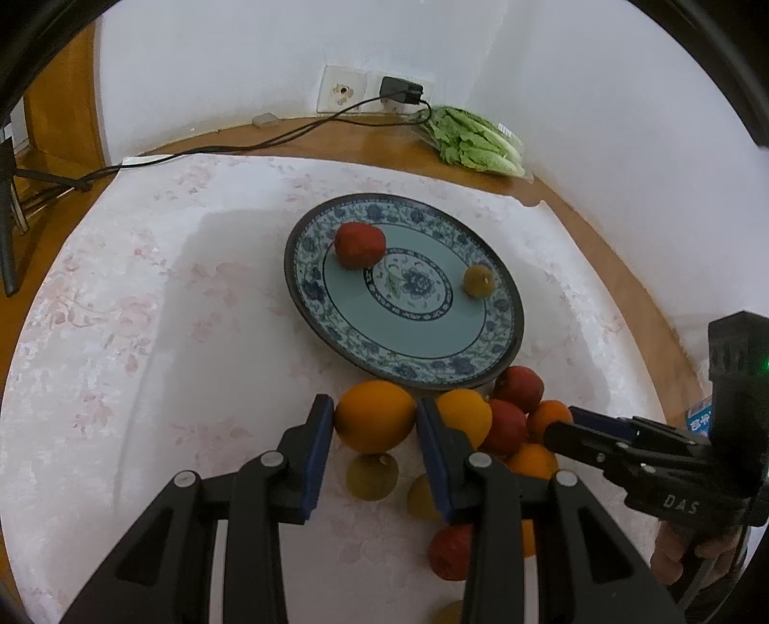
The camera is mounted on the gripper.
Q1. For the lettuce to have a larger x coordinate than the wall socket, which way must the x-axis increase across the image: left or right?
(a) left (b) right
A1. b

Q2. Which side edge of the image, right or left, would the blue patterned plate near (500,346) reach first if pushed sideways along the shortest route out?
(a) right (b) left
A2. a

Q3. Starting above the wall socket, does the gripper need to move right in the image to reach the lettuce?
(a) yes (b) no
A3. a

Q4. Moving at the same steady speed straight from the camera, which could the gripper reach last, the lettuce or the red apple?
(a) the red apple (b) the lettuce
A4. b

Q5. If the camera fired its flash, would the wall socket catch more of that light than the orange near (375,416)?
(a) no (b) yes
A5. a

